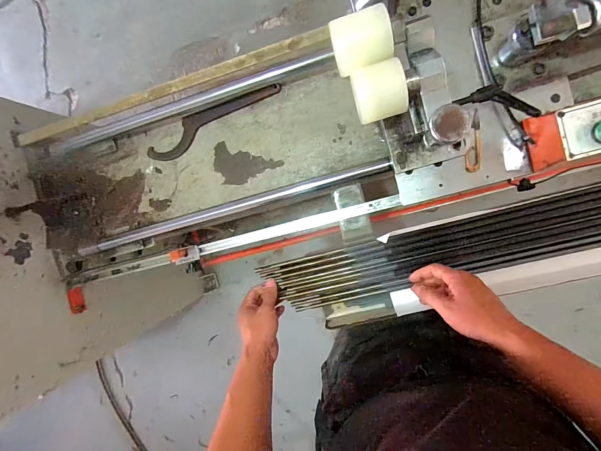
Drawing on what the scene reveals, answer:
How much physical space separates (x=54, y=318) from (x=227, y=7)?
1317 millimetres

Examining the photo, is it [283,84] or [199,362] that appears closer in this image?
[283,84]

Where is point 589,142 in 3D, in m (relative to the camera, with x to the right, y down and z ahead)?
(0.391, -0.112, 0.431)

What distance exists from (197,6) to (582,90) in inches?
55.64

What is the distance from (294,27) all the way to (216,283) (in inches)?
44.91

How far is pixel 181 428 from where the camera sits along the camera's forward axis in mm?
1490

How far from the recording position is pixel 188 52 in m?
1.377

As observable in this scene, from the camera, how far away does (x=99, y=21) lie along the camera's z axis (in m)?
1.370

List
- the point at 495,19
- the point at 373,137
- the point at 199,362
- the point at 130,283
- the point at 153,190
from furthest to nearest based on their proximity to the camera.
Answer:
1. the point at 199,362
2. the point at 130,283
3. the point at 153,190
4. the point at 373,137
5. the point at 495,19

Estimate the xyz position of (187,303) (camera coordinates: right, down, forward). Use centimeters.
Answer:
(-48.4, 33.2, 138.9)

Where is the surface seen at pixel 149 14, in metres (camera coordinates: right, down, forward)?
(-0.636, -0.886, 1.373)

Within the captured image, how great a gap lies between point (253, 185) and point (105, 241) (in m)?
0.357

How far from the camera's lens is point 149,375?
1519mm

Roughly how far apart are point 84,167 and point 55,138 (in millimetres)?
83

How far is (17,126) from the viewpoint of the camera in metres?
0.770

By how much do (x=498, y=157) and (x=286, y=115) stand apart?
40.5cm

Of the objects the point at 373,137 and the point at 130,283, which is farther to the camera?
the point at 130,283

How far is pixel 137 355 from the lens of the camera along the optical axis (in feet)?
4.937

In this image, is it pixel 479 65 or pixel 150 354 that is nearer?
pixel 479 65

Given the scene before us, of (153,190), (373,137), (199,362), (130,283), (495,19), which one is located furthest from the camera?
(199,362)

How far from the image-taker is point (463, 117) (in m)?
0.381

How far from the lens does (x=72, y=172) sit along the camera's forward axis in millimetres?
731

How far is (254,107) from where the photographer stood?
2.248ft
